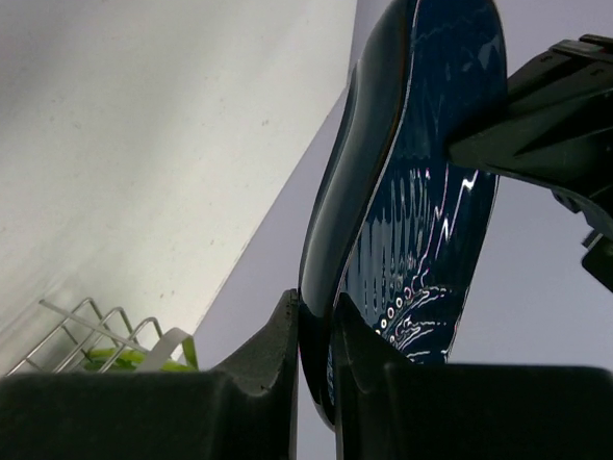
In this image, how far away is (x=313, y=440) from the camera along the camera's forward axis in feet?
2.100

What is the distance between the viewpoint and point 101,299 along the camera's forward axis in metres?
0.388

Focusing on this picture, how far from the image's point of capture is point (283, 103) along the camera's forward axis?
1.935 feet

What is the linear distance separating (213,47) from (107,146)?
13.7 centimetres

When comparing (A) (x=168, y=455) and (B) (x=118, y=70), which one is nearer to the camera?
(A) (x=168, y=455)

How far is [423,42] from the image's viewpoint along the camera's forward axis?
0.511 ft

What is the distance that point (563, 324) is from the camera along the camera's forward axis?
26.03 inches

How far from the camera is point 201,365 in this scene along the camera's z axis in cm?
68.4

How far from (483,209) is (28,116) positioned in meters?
0.257

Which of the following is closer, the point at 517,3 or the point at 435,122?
the point at 435,122

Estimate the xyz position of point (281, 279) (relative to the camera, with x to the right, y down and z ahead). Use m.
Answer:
(-0.044, 0.088, 0.732)

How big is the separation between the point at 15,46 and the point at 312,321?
212mm

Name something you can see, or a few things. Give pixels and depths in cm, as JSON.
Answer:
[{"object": "green plate", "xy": [129, 358], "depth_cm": 34.1}]

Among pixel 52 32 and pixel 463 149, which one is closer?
pixel 463 149

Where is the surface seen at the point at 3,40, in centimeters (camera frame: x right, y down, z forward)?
(-14.7, -9.2, 20.4)

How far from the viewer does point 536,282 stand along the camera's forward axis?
686 mm

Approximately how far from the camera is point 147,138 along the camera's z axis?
34.2 cm

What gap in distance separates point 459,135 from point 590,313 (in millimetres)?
646
